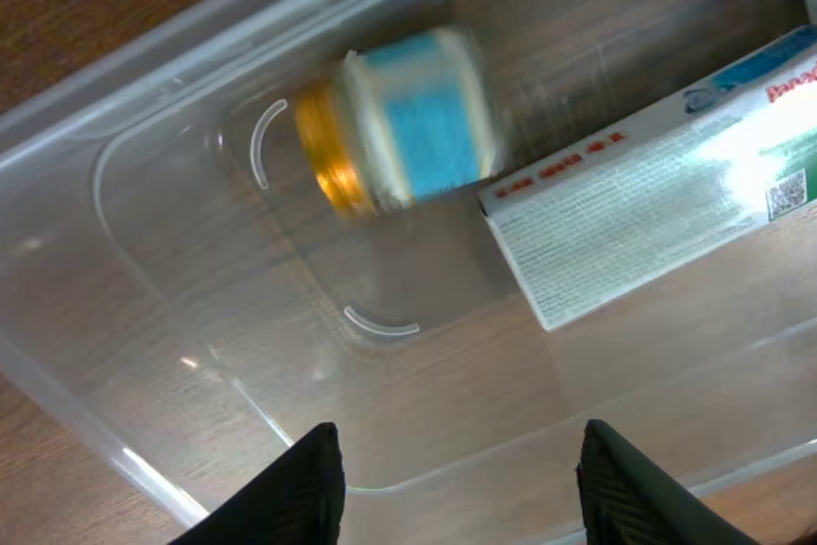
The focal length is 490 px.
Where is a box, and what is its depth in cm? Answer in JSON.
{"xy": [745, 146], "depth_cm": 15.1}
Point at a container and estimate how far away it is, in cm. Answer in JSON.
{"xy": [177, 277], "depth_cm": 18.4}
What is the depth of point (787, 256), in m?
0.210
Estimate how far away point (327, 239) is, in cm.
18.4
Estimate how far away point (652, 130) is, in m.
0.154
